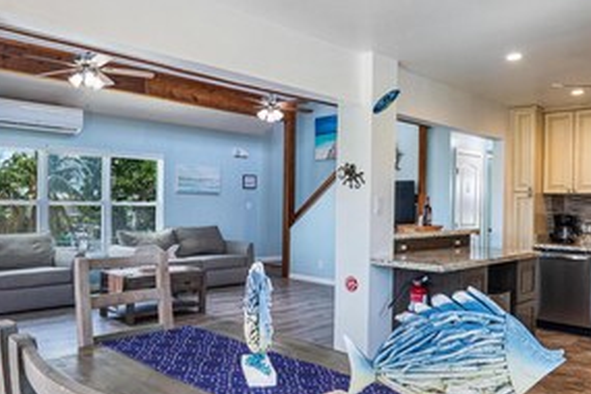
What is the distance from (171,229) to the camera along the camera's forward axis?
792 cm

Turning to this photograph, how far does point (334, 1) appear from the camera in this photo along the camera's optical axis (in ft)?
10.1

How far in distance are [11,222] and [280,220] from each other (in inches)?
172

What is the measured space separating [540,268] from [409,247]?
5.87 feet

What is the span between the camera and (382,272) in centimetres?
410

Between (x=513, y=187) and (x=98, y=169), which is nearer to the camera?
(x=513, y=187)

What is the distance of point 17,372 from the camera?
0.91 m

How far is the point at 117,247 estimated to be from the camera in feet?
24.6

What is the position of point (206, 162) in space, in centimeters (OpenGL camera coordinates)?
(-146, 54, -879)

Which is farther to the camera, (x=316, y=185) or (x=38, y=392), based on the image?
(x=316, y=185)

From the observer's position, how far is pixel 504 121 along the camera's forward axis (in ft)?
19.5

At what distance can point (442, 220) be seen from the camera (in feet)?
22.6

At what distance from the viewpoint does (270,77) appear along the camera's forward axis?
3434mm

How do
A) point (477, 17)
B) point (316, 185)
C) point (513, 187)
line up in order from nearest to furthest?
point (477, 17), point (513, 187), point (316, 185)

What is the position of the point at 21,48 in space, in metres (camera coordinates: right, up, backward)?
(-2.88, 1.55, -5.67)

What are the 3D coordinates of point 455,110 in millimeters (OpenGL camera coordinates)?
(1488, 802, -5175)

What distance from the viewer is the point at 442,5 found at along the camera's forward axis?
10.2ft

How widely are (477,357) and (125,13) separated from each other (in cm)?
230

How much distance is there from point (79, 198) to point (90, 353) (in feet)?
20.6

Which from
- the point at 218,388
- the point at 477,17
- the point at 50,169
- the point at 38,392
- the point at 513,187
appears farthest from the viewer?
the point at 50,169

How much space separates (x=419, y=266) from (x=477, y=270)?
67 cm

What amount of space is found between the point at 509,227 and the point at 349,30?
3291 millimetres

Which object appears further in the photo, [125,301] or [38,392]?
[125,301]
